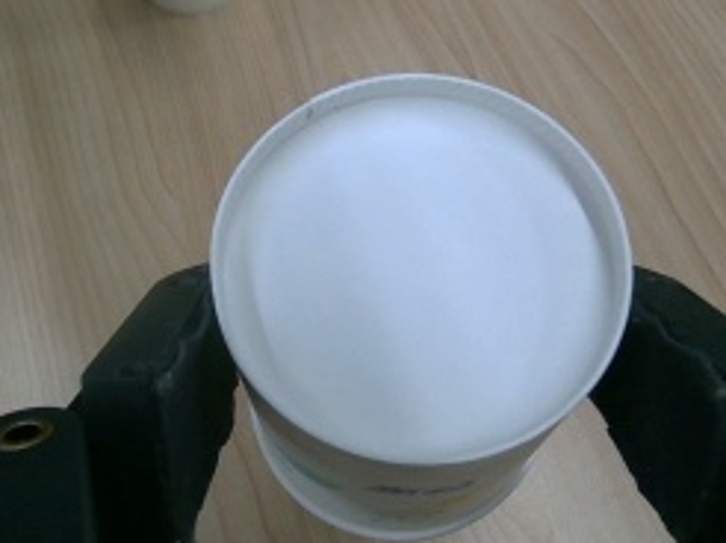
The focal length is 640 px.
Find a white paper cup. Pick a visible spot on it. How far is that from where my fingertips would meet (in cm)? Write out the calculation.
Where the fingertips would meet: pixel (409, 311), depth ~ 11.2 cm
White paper cup: pixel (423, 272), depth ~ 8.5 cm
Forward = object depth - fingertip depth = 8.5 - 11.2 = -2.7 cm
Right of the fingertips ~ 0.0 cm
Down from the fingertips ~ -0.7 cm
Straight-line distance = sqrt(forward**2 + right**2 + down**2) = sqrt((-2.7)**2 + 0.0**2 + (-0.7)**2) = 2.8 cm
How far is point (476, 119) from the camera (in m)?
0.092
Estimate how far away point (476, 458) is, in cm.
7.3
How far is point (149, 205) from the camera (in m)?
0.292
